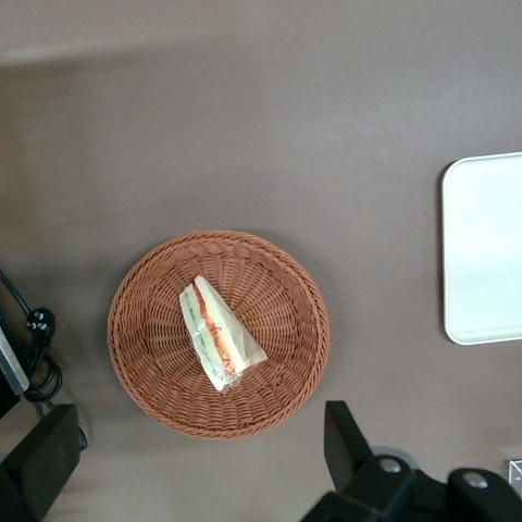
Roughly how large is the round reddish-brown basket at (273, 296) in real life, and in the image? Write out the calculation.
Real size ≈ 28.9 cm
Edge pixels: (109, 334), (328, 334)
Apparent size = 328 - 109 = 219 px
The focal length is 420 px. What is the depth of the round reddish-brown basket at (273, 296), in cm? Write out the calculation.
Depth = focal length · real size / apparent size = 420 · 28.9 / 219 = 55.4 cm
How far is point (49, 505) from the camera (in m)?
0.121
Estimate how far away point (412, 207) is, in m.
0.579
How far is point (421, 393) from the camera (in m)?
0.637
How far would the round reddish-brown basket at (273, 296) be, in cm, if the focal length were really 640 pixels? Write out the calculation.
Depth = focal length · real size / apparent size = 640 · 28.9 / 219 = 84.5 cm
